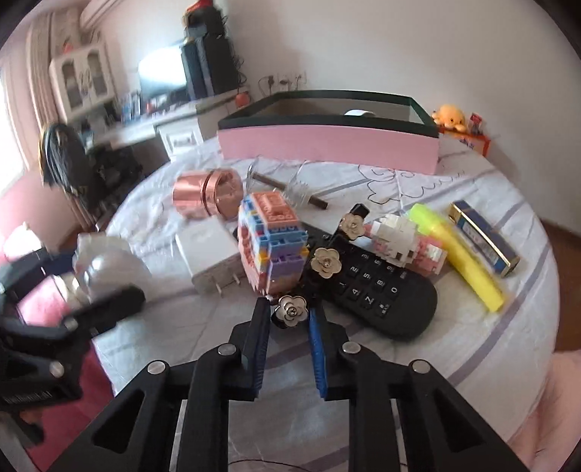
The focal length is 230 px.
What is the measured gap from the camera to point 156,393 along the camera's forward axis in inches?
1.95

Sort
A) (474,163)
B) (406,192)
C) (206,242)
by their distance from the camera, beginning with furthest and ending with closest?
1. (474,163)
2. (406,192)
3. (206,242)

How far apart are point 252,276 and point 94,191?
1822 mm

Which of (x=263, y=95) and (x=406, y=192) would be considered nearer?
(x=406, y=192)

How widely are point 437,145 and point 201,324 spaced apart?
0.279m

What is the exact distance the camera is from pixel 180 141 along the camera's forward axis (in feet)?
3.419

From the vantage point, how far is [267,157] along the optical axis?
0.294 meters

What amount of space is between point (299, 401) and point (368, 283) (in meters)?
0.072

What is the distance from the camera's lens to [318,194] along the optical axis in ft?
0.714

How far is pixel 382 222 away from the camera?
129 mm

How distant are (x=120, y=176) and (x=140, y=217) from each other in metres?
1.713

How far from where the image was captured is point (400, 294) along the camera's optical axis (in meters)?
0.114

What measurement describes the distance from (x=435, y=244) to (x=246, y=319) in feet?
0.395

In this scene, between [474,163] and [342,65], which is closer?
[474,163]

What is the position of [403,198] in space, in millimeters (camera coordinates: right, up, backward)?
(106, 36, -199)

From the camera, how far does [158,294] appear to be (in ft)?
0.472

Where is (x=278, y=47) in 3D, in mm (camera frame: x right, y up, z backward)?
(-61, 1116, -1046)

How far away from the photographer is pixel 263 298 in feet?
0.365

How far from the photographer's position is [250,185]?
20.7cm

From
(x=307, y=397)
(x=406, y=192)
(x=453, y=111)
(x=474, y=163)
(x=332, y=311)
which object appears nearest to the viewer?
(x=307, y=397)

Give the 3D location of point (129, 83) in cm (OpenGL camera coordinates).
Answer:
(-144.7, 142.1, -140.4)

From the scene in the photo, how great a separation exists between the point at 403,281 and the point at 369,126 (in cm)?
18.3

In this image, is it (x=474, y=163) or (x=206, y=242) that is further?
(x=474, y=163)
